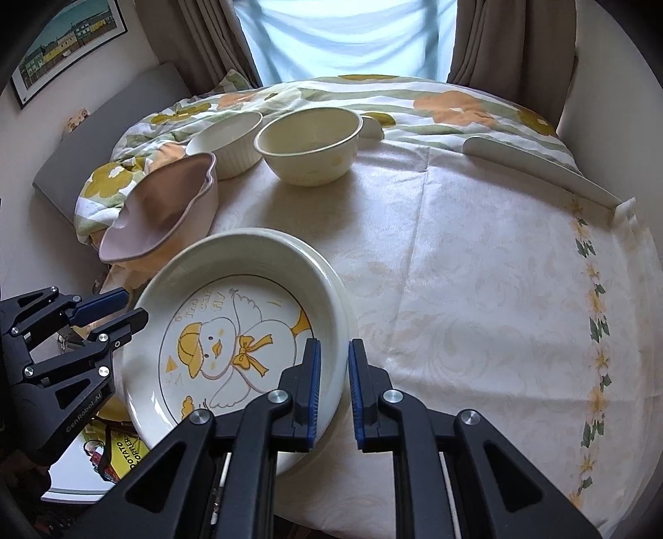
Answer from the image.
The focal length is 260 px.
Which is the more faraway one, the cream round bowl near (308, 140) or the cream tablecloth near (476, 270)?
the cream round bowl
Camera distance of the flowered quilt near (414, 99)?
64.6 cm
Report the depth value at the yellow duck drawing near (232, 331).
16.1 cm
